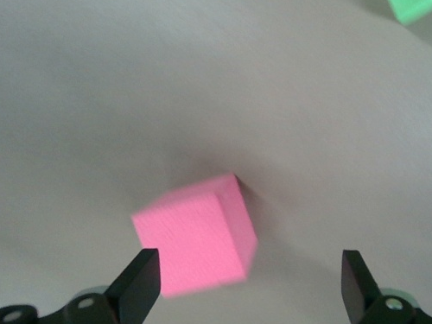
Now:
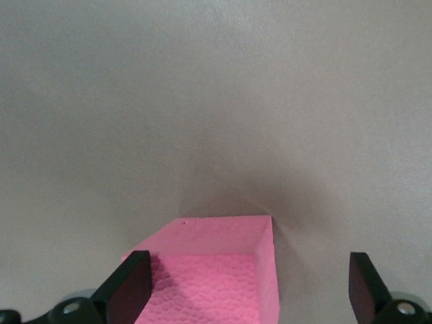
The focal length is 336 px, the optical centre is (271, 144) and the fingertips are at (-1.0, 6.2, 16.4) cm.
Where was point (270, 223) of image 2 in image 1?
[234, 179]
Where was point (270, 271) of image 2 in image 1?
[241, 214]
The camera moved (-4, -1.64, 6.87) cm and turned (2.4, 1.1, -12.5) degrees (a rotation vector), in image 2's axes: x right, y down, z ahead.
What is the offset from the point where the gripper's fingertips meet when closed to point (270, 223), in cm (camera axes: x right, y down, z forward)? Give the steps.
Same point in image 1: (234, 179)
Lens distortion: small
Without the rotation = (234, 179) rotated by (-2.4, -1.1, 12.5) degrees = (219, 184)
Parallax in x = 219 − 270 = -51 px
Pixels from centre = 219 − 271 = -52 px
Depth = (focal length × move right − pixels from centre × move ahead) ÷ parallax = (336 × (-4) − (-52) × 6.87) ÷ (-51) = (-1344 − (-357.24)) ÷ (-51) = -986.76 ÷ (-51) = 19.3 cm
Right of the camera = (x − centre x) × depth ÷ focal length = (270 − 271) × 19.3 ÷ 336 = -0.1 cm
Down from the camera = (y − centre y) × depth ÷ focal length = (223 − 144) × 19.3 ÷ 336 = 4.5 cm
Offset = (right, down, depth) − fingertips = (-0.1, 4.5, 19.3) − (-1.0, 6.2, 16.4) = (0.9, -1.7, 2.9) cm
Would the fingertips close on that exact spot? no
